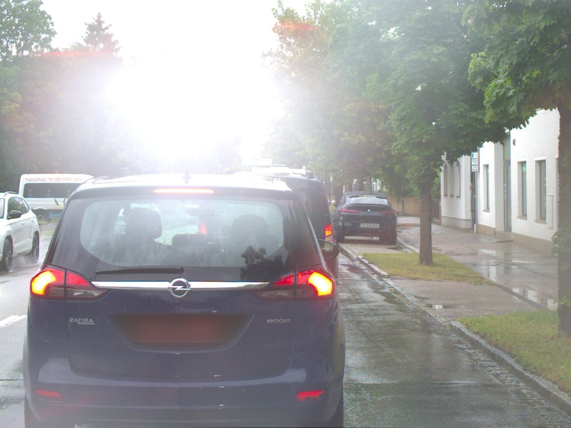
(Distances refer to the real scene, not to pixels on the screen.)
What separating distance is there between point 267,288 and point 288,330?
0.25 metres

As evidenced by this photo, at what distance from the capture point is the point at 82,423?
6.19 m

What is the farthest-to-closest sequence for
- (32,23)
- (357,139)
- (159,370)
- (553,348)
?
(32,23) > (357,139) > (553,348) > (159,370)

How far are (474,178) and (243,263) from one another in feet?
143

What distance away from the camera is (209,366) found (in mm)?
6226

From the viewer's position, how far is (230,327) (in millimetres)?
6261

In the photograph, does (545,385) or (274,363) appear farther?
(545,385)

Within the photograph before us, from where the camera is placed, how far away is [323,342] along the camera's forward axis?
6348mm

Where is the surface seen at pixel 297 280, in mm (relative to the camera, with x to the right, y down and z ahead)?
(62, 343, 6317)

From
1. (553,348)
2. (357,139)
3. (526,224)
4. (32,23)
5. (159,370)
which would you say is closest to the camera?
(159,370)

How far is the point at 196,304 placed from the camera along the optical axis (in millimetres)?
6259

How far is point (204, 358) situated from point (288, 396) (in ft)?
1.55

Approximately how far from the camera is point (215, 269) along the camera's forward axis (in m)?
6.28

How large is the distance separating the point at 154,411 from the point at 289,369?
28.2 inches

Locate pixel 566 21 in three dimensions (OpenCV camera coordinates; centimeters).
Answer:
(238, -162, 1034)

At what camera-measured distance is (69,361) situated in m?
6.28

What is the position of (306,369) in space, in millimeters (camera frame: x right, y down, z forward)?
(109, 798, 6315)

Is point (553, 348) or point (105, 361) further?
point (553, 348)

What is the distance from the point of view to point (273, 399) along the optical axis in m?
6.20

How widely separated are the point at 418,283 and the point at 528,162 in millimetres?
15563

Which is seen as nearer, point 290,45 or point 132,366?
point 132,366

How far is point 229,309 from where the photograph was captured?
6253 mm

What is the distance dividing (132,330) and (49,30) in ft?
160
